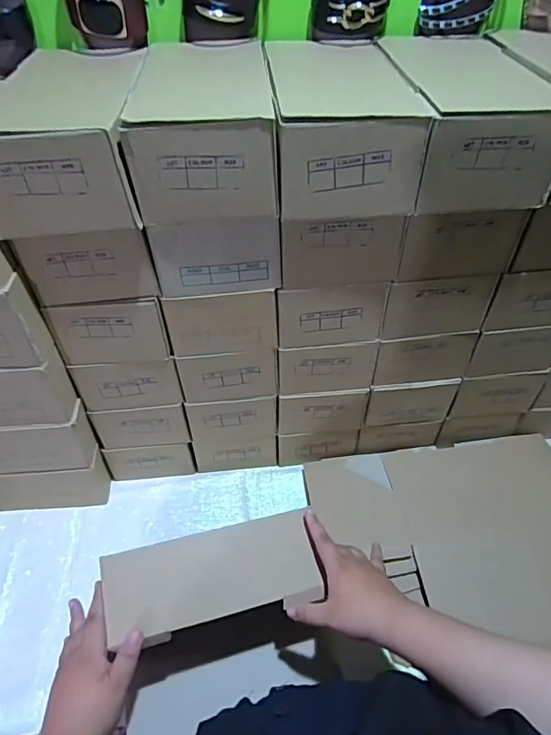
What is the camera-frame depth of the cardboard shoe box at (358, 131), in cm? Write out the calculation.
Edges: (348, 47), (348, 220)
Actual size parallel to the image plane ≈ 19.8 cm
Size in the image = 220 − 47 = 173 px
Focal length ≈ 470 px
Depth = focal length × actual size / size in the image = 470 × 19.8 / 173 = 53.8 cm
